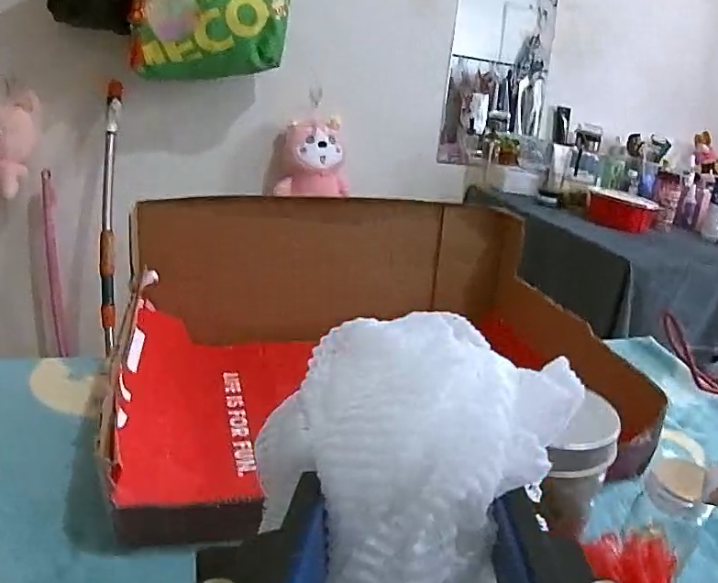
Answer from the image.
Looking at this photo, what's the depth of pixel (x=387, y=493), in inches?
Maybe 4.2 in.
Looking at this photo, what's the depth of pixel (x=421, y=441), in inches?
Maybe 4.4 in.
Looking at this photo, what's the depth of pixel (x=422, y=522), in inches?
Maybe 4.1 in.
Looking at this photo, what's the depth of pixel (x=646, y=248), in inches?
Maybe 39.4 in.
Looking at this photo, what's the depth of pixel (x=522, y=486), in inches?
Maybe 4.4 in.
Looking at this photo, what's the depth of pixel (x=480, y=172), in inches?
Maybe 58.5 in.
